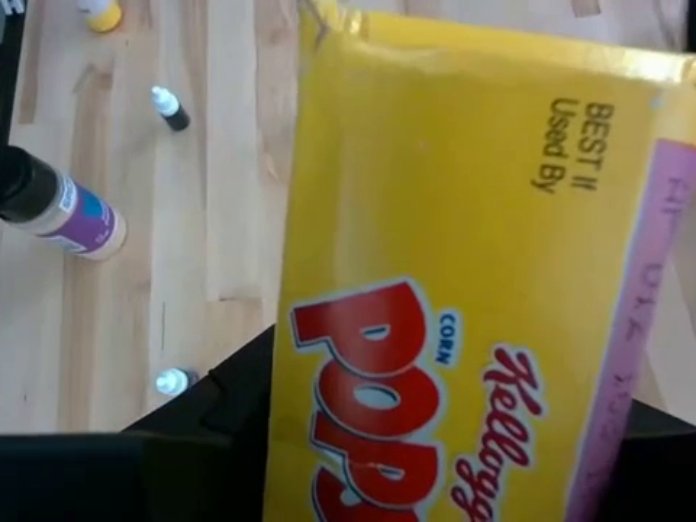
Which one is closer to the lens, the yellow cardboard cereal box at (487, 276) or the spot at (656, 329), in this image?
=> the yellow cardboard cereal box at (487, 276)
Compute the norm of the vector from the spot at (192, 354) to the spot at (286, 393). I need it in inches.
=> ~12.7 in
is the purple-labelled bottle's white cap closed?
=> The cap on the purple-labelled bottle is black, not white.
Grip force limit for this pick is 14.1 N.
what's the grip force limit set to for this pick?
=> The grip force limit is 14.1 N.
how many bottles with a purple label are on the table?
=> Just one
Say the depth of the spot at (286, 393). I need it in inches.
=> ~2.3 in
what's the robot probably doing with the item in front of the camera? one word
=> Grasping
